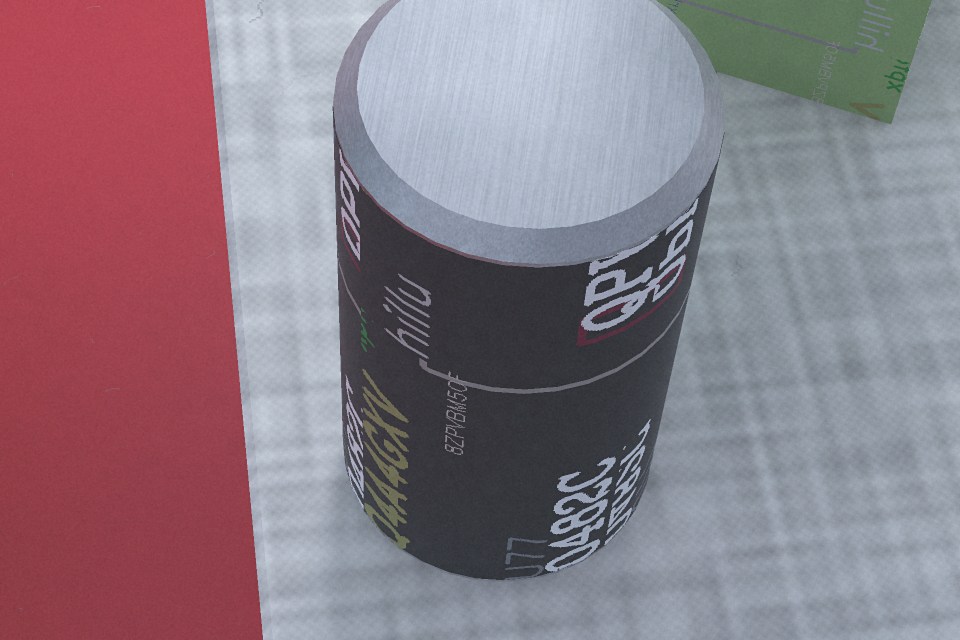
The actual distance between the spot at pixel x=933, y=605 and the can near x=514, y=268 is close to 15cm.
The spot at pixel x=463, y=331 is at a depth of 35cm.
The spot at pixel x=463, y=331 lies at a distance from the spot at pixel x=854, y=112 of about 19cm.
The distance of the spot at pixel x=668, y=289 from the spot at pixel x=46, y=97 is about 111cm.
